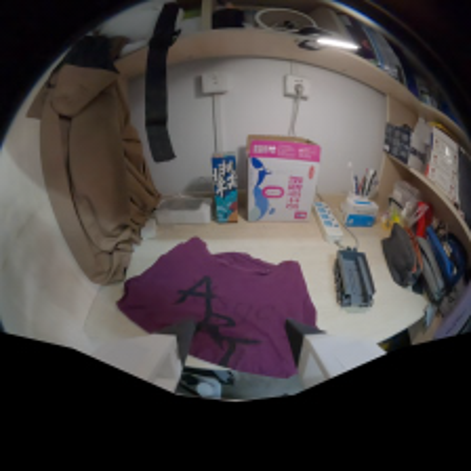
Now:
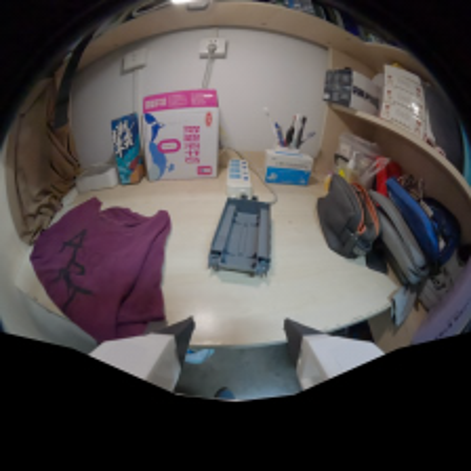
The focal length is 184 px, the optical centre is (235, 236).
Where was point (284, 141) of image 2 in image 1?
[358, 190]
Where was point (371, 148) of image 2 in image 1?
[415, 194]
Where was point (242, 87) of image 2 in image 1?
[323, 133]
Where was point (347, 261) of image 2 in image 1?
[403, 289]
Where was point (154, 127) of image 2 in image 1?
[261, 172]
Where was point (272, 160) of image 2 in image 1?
[352, 209]
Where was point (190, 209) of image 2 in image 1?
[303, 255]
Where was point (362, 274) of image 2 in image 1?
[411, 297]
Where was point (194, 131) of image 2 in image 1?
[298, 181]
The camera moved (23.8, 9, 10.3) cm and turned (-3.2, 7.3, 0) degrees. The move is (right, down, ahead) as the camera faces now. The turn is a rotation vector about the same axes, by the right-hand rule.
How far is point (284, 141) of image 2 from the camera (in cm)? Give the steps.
Match in image 1: (358, 190)
Lens distortion: too large to triangulate
Depth by eye ~ 50.1 cm
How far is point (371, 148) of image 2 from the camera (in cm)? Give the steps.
Match in image 1: (415, 194)
Lens distortion: too large to triangulate
Depth by eye ~ 41.6 cm
